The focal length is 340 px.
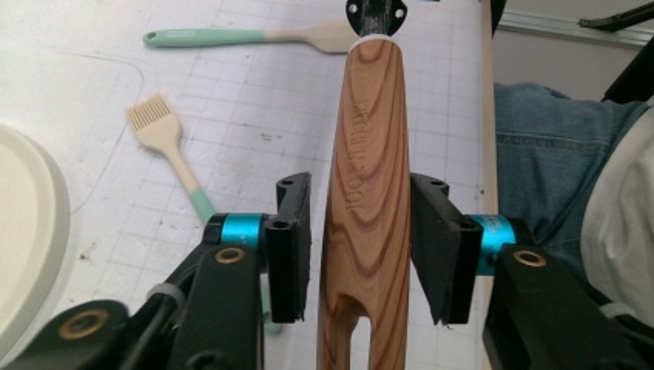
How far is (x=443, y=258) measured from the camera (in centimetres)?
7.9

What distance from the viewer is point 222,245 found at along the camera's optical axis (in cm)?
7.4

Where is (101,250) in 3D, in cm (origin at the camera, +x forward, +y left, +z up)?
(21.9, 14.9, -4.4)

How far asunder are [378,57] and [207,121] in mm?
192

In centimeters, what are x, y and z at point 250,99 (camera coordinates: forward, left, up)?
(26.7, 6.0, 6.7)

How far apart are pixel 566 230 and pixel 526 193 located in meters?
0.05

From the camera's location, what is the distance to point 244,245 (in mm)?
73

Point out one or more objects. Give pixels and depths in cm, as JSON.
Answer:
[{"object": "brush", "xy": [165, 145], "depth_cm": 24.3}, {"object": "mint-handled spatula", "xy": [247, 36], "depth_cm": 28.8}]

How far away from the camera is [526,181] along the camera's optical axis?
0.33 metres

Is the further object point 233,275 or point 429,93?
point 429,93

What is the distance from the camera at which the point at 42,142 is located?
25.2 centimetres

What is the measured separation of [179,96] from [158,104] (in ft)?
0.06

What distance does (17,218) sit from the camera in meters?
0.22

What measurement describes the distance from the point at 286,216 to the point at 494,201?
0.20 metres

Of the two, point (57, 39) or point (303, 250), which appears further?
point (57, 39)

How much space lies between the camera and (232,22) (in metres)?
0.30

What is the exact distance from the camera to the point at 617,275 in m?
0.26
